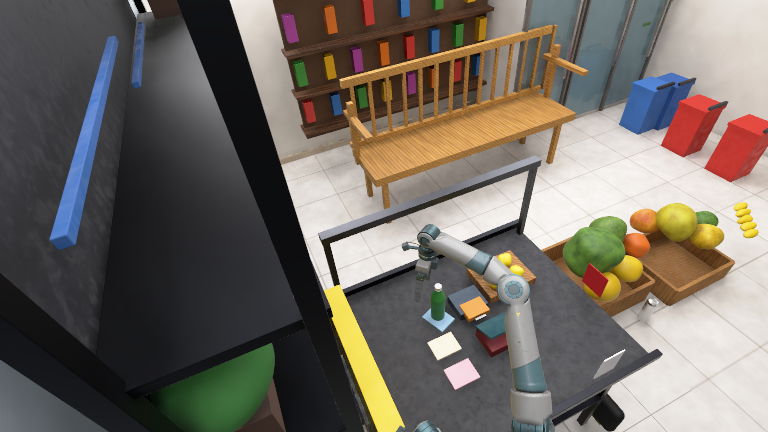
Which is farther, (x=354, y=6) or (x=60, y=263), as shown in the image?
(x=354, y=6)

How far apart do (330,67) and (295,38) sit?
1.392ft

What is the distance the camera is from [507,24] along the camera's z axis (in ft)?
13.103

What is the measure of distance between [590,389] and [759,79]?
4.260 meters

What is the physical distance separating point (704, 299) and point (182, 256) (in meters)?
3.582

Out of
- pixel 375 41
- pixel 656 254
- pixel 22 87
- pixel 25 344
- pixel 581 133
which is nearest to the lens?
pixel 25 344

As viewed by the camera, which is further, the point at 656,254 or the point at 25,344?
the point at 656,254

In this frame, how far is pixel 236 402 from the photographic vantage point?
756 millimetres

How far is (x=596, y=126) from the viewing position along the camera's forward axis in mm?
4799

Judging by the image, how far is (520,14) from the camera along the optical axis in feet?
12.418

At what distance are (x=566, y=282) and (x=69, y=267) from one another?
6.829ft

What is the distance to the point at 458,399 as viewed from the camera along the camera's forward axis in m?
1.695

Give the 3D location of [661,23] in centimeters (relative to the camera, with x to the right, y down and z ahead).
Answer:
(316.6, -219.6, 450.4)

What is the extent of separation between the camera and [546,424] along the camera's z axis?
1174 mm

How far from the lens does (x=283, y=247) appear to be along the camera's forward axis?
0.514 m

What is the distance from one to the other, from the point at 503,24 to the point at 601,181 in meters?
1.897

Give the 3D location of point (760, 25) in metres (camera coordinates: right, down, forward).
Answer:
(3.633, -1.838, 3.808)

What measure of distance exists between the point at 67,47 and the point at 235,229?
2.407 ft

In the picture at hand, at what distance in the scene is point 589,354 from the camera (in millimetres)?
1793

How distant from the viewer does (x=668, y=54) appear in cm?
467.3

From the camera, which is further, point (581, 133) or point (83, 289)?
point (581, 133)

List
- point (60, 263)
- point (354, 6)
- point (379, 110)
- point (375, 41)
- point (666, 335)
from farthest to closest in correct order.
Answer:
1. point (379, 110)
2. point (375, 41)
3. point (354, 6)
4. point (666, 335)
5. point (60, 263)

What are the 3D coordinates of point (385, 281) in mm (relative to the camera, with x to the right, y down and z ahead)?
(8, 364, 2194)
